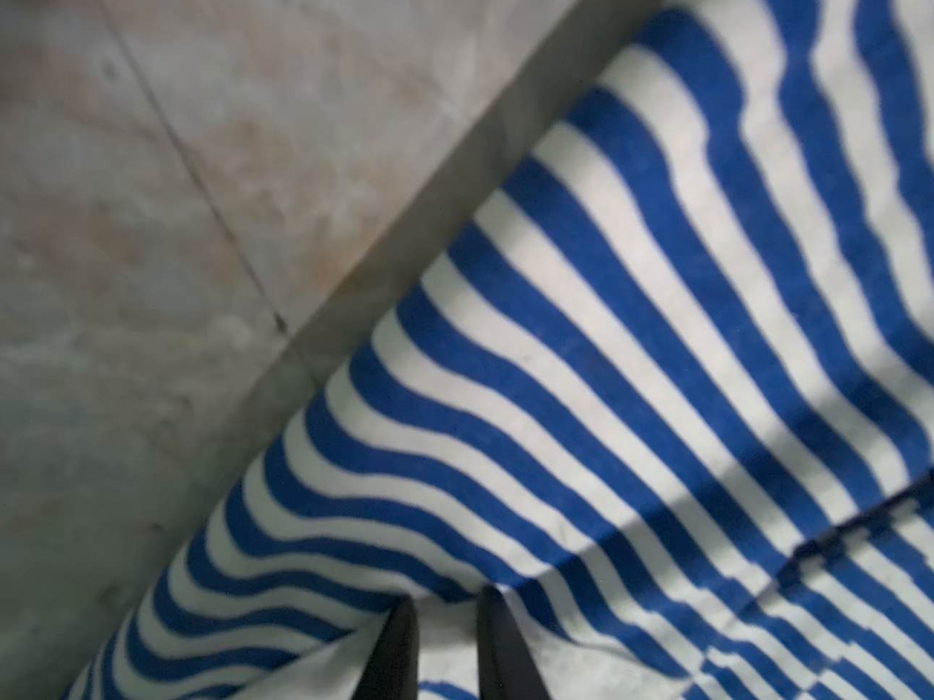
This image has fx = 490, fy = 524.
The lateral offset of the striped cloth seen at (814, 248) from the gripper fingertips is 0.049 metres to the right.
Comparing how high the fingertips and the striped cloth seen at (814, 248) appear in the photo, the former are lower.
